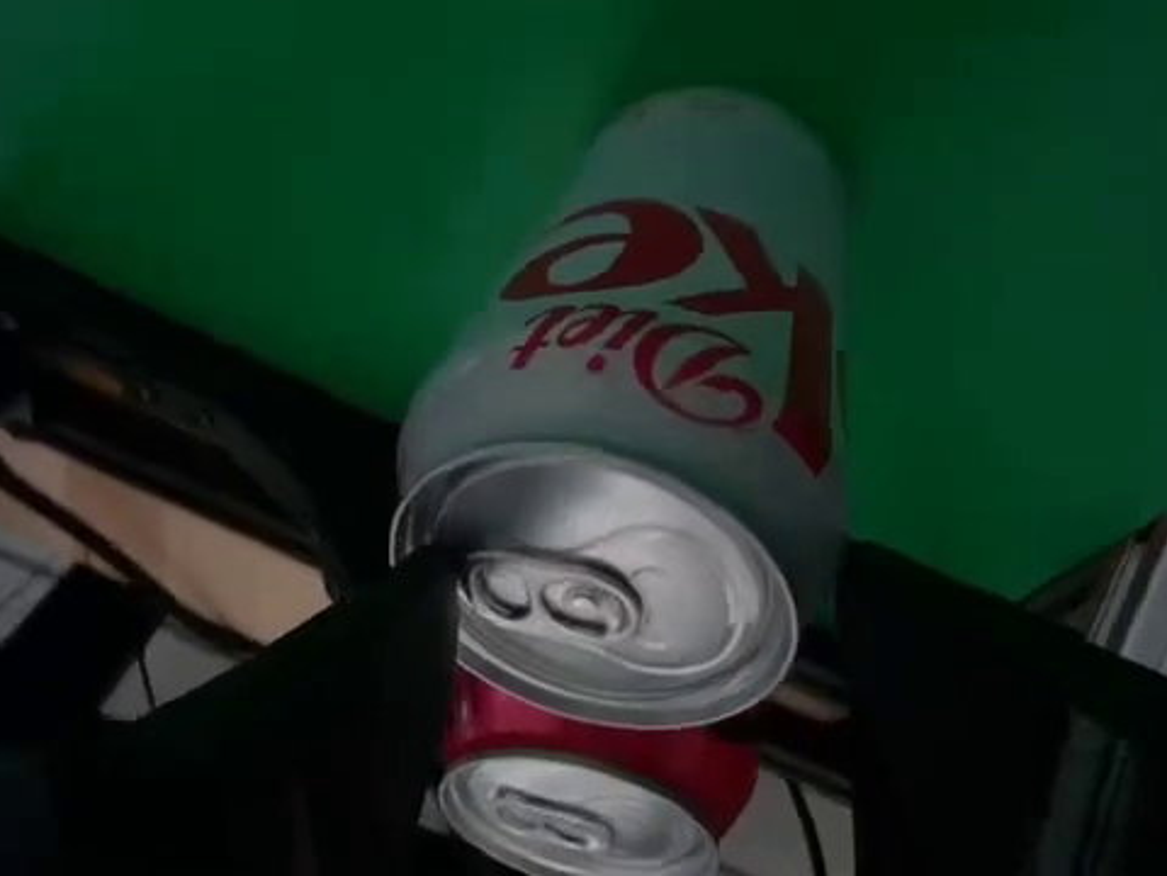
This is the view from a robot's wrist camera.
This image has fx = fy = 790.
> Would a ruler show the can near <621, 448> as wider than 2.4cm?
Yes.
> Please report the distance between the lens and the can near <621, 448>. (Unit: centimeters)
9cm.
